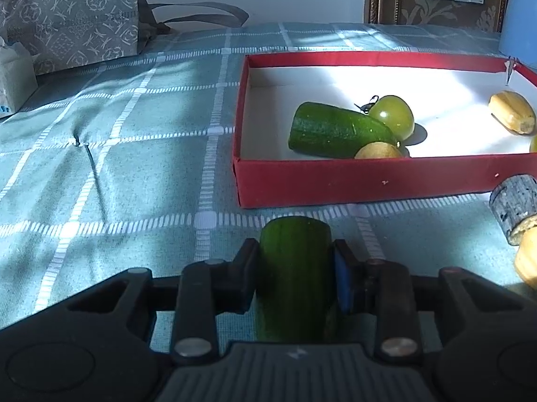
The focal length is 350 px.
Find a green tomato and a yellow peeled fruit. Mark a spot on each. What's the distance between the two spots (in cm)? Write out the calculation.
Green tomato: at (392, 112), depth ≈ 24.2 cm
Yellow peeled fruit: at (513, 112), depth ≈ 26.9 cm
Gap across the image ≈ 12.5 cm
Depth gap = 26.9 − 24.2 = 2.7 cm
Total distance = √(gap across the image² + depth gap²) = √(12.5² + 2.7²) = 12.8 cm
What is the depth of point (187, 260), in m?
0.17
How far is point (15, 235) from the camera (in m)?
0.17
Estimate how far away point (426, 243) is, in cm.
18.1
